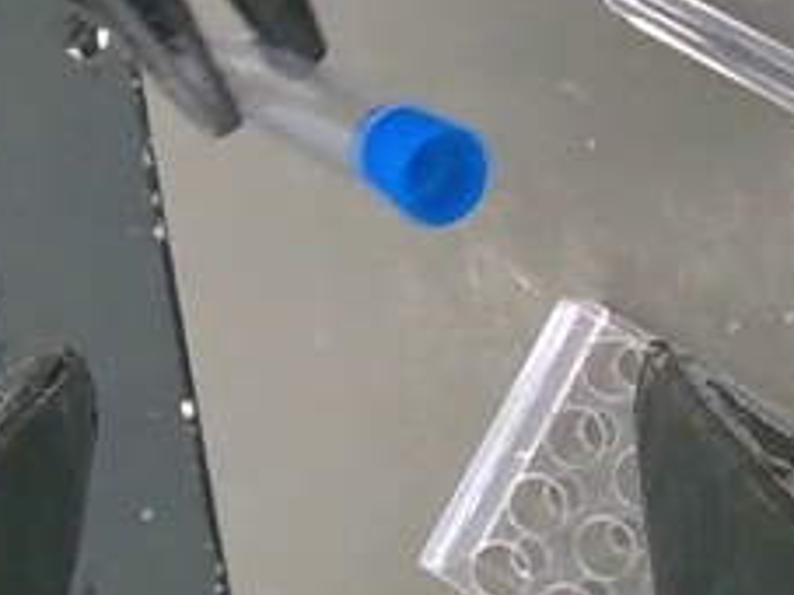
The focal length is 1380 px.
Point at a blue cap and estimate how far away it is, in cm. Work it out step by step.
Pixel: (424, 162)
Opposite edges: (369, 116), (478, 204)
Size in the image = √((478 − 369)² + (204 − 116)²) = 140 px
True size ≈ 1.7 cm
Distance from the camera = focal length × true size / size in the image = 1380 × 1.7 / 140 = 16.8 cm
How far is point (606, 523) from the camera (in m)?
0.324
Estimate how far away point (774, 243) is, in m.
0.346
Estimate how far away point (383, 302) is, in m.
0.383
